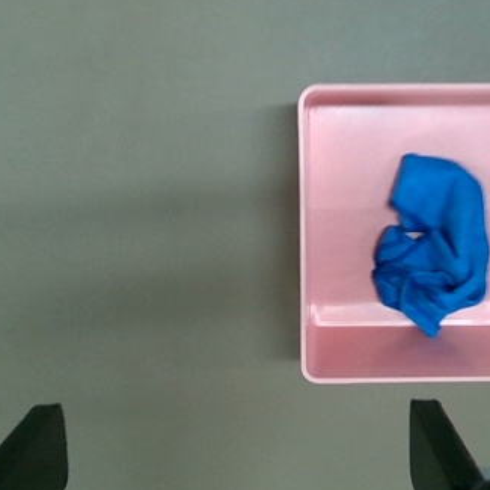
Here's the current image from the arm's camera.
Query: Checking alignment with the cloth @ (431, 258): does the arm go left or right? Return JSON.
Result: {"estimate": "right"}
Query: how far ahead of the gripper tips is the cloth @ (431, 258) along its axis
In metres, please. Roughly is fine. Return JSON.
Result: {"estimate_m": 0.37}
